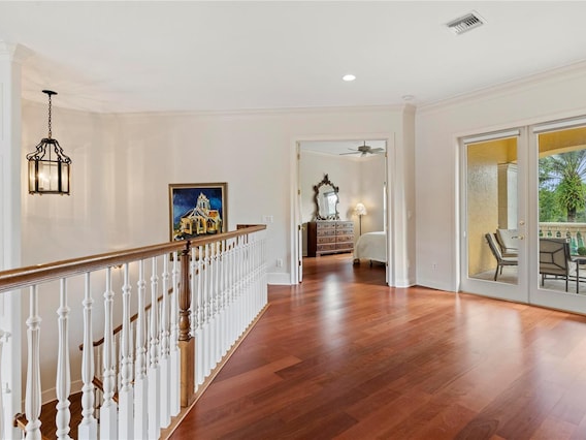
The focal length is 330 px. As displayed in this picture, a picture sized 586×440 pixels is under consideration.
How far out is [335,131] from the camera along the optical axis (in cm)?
513

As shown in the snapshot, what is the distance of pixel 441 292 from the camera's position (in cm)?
466

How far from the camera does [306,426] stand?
1853 millimetres

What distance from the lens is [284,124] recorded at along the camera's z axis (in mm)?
5288

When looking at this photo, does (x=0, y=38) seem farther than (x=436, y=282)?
No

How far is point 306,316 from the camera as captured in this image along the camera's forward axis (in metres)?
3.71

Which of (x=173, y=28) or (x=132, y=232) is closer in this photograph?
(x=173, y=28)

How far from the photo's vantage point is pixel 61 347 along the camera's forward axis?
4.11 feet

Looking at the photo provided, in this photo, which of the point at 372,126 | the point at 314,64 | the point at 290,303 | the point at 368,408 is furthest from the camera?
the point at 372,126

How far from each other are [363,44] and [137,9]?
1977 mm

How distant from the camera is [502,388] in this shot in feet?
7.03

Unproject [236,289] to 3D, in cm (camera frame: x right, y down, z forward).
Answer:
(-52, 65, 309)

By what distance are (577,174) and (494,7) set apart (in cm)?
226

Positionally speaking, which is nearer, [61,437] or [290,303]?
[61,437]

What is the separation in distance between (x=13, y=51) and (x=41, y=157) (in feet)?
5.20

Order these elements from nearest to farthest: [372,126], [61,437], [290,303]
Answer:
[61,437] < [290,303] < [372,126]

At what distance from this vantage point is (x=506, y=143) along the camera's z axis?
430cm

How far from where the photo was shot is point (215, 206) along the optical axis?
5.51 meters

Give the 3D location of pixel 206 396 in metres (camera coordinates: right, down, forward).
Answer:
(-0.56, 1.14, 2.17)

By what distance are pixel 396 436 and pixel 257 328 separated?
1.86m

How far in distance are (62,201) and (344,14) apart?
4.83 metres

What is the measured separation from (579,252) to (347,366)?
3.16 meters

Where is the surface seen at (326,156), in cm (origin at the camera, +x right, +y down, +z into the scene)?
(95, -178, 922)
